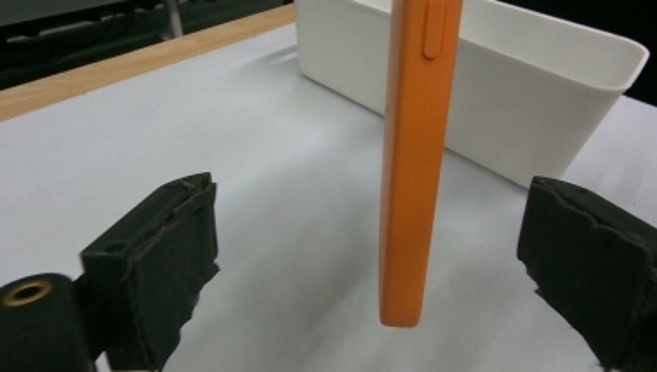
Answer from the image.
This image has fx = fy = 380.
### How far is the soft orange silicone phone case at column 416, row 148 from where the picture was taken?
81 mm.

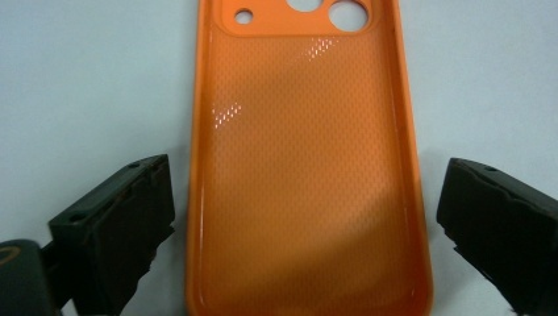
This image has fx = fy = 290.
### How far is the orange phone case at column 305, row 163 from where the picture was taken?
103 mm.

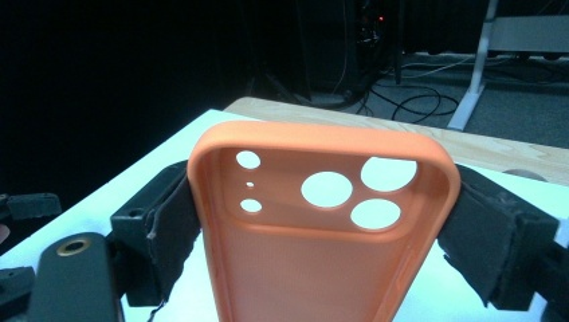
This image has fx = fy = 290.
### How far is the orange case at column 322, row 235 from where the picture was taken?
93 mm.

